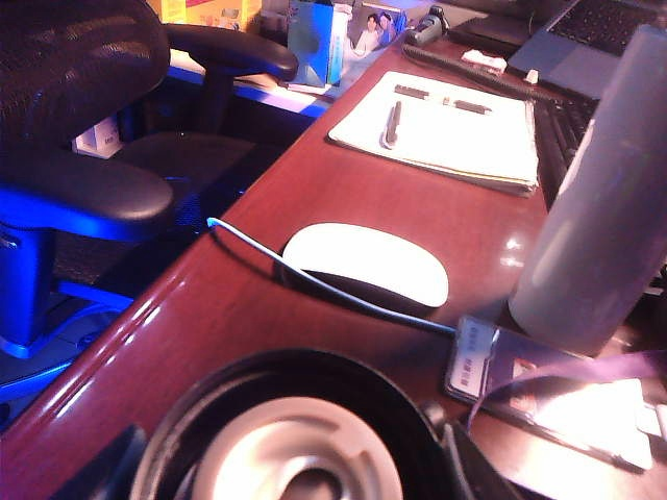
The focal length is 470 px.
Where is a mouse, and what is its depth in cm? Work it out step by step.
Pixel: (365, 263)
Opposite edges: (297, 233), (447, 296)
Span in the image = sqrt((447 - 297)^2 + (296 - 233)^2) = 163 px
Physical span ≈ 11.4 cm
Depth = focal length * physical span / span in the image = 470 * 11.4 / 163 = 32.9 cm
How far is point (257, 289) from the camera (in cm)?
30.1
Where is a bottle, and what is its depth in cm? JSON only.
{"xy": [598, 198], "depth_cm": 25.0}
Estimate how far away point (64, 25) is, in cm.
73.3
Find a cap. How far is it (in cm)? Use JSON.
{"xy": [292, 439], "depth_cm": 10.0}
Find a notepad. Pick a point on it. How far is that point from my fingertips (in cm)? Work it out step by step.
Where the fingertips would meet: at (295, 432), depth ≈ 9.6 cm
Notepad: at (439, 129), depth ≈ 56.5 cm
Forward = object depth - fingertip depth = 56.5 - 9.6 = 46.9 cm
Right of the fingertips ≈ 12.8 cm
Down from the fingertips ≈ -17.8 cm
Straight-line distance = sqrt(forward^2 + right^2 + down^2) = sqrt(46.9^2 + 12.8^2 + (-17.8)^2) = 51.8 cm
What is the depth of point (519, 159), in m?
0.522
